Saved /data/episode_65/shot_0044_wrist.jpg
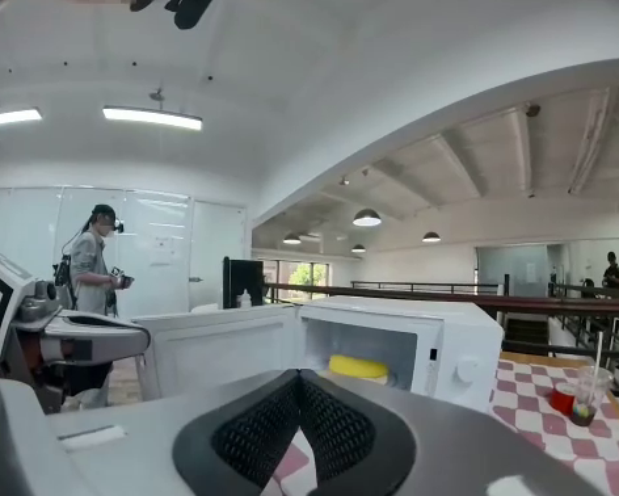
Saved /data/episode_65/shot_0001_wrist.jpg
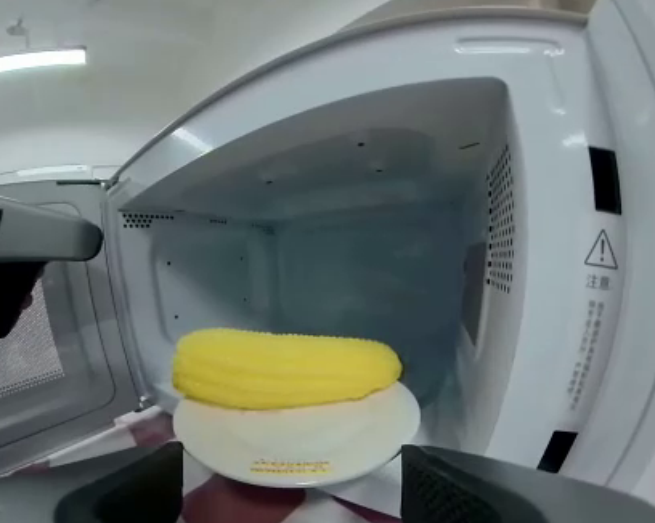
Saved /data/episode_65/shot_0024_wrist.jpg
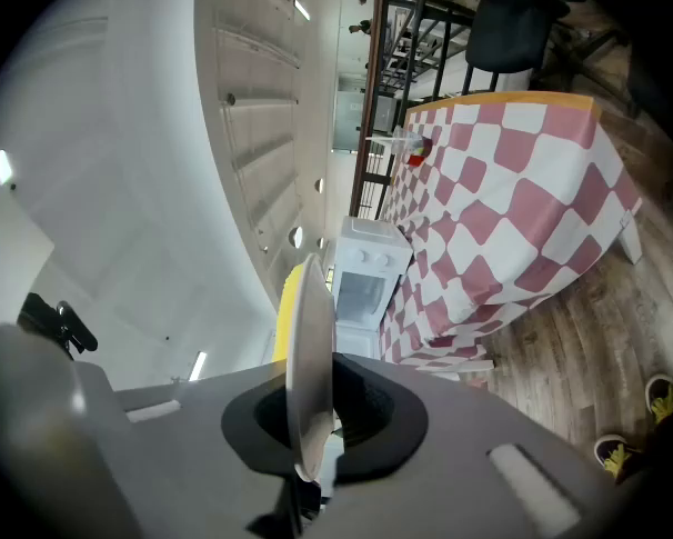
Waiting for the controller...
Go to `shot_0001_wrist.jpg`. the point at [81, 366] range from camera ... 0.139 m
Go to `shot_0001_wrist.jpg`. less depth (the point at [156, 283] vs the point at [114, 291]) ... the point at [114, 291]
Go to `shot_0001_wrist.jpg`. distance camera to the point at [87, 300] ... 0.156 m
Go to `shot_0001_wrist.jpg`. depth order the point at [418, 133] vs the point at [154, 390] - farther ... the point at [154, 390]
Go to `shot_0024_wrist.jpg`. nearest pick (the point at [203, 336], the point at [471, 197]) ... the point at [471, 197]
